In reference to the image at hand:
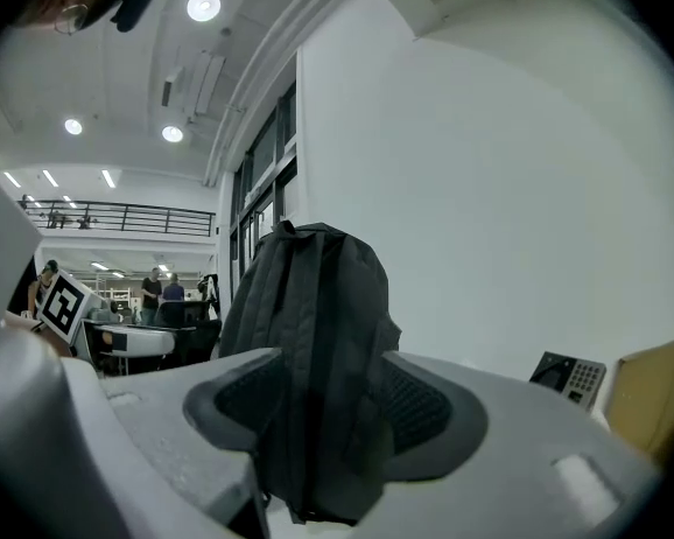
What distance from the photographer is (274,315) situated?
0.639 ft

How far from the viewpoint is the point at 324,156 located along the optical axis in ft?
3.589

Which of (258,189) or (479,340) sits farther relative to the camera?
(258,189)

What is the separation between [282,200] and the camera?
221.0 cm

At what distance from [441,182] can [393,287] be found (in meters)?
0.479

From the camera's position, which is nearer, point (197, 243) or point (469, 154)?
point (469, 154)

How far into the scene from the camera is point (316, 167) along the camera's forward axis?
45.27 inches

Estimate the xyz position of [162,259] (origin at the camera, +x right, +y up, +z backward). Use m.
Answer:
(-5.923, 0.304, -4.443)

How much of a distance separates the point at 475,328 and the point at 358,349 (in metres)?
0.597

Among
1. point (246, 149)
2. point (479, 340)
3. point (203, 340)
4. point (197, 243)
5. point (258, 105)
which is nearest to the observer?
point (479, 340)

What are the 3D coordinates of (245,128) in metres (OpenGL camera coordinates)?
(-1.984, 3.110, -2.960)

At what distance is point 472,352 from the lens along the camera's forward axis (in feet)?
1.698

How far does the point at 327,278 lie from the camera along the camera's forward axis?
0.715 feet

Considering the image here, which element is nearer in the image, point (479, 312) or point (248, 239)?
point (479, 312)

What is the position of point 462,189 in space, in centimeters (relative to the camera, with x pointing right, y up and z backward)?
(47.0, 29.3, -55.1)

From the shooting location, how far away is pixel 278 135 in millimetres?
2348

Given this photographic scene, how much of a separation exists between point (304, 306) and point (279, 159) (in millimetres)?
2827

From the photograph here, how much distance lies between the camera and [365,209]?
86.9 cm

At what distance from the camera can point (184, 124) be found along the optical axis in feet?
9.083

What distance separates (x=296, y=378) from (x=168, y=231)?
6.167 meters

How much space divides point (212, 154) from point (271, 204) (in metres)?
3.303

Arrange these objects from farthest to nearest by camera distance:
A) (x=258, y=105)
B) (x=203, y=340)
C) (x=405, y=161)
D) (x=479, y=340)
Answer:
(x=258, y=105), (x=203, y=340), (x=405, y=161), (x=479, y=340)

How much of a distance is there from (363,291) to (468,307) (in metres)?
0.569
